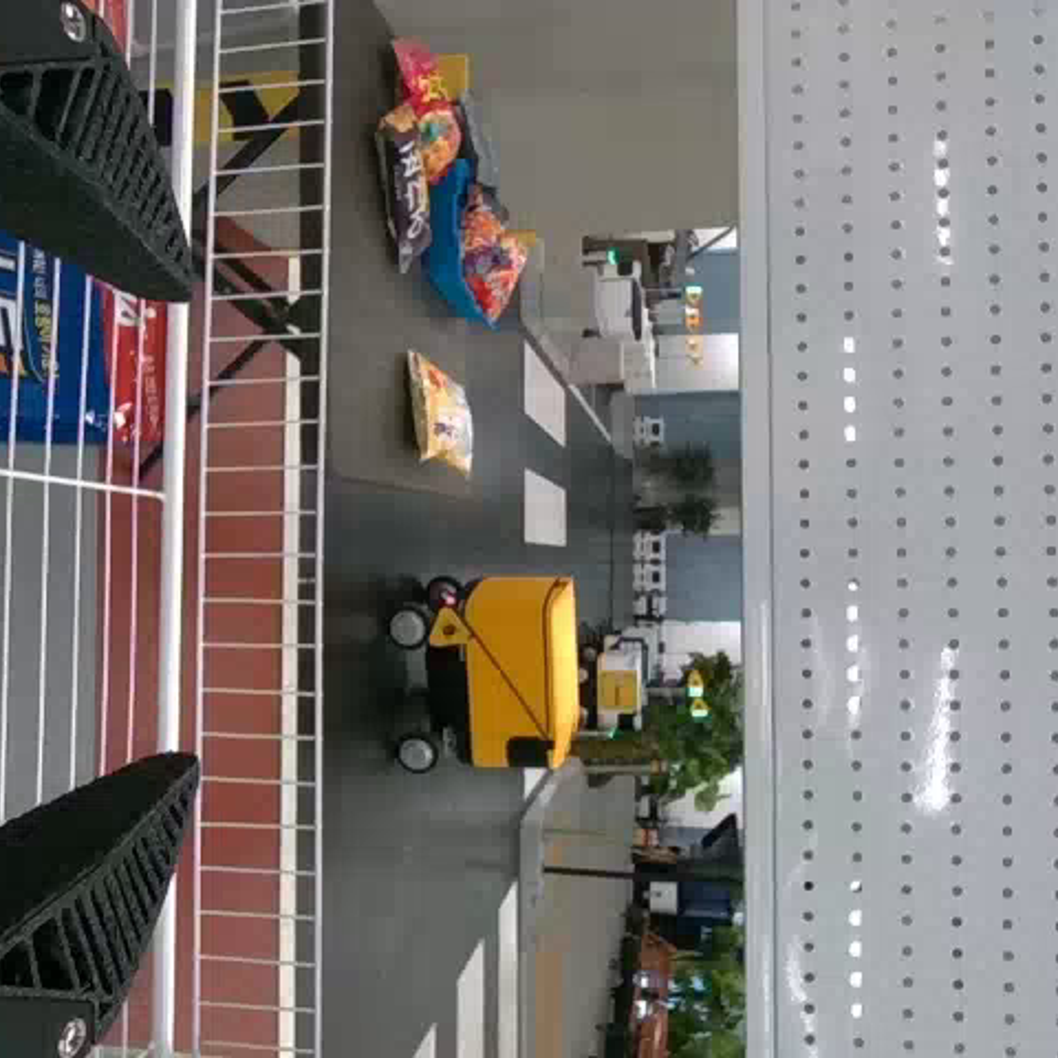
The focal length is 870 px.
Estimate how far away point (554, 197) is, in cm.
215.8
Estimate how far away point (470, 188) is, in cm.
161.3
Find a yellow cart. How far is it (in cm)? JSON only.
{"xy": [499, 638], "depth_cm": 340.7}
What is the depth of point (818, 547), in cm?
46.6
